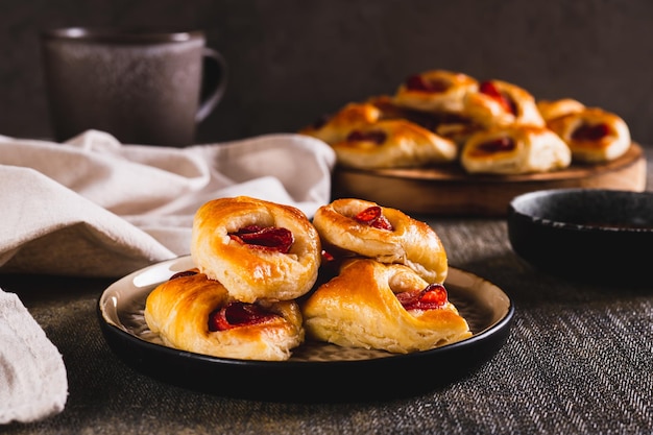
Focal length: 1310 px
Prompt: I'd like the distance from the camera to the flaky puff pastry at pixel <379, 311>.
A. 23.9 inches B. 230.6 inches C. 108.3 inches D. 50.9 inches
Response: A

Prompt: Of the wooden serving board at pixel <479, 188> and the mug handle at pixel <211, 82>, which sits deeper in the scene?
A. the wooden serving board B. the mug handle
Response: B

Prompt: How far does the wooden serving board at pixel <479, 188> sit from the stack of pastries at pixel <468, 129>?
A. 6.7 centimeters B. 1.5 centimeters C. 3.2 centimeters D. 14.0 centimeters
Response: A

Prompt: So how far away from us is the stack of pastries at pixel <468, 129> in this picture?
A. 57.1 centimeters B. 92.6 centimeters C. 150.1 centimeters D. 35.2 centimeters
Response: B

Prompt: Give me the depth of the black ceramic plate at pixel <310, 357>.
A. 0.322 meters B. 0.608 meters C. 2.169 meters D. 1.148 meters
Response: B

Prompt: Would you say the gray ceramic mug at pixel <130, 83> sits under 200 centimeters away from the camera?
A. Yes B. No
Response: A

